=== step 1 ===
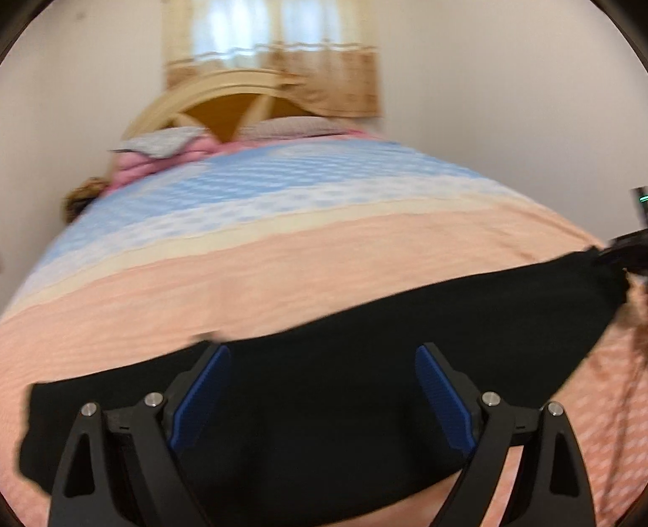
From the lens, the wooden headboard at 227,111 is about 138.4cm away.
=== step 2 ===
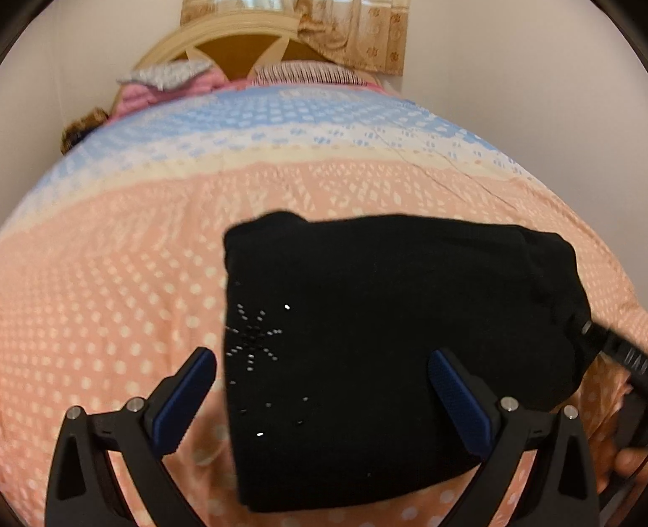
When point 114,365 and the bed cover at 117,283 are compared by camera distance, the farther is the bed cover at 117,283.
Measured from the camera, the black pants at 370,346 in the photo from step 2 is 11.8cm away.
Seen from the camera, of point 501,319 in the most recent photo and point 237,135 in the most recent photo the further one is point 237,135 in the most recent photo.
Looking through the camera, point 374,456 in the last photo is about 8.1cm away.
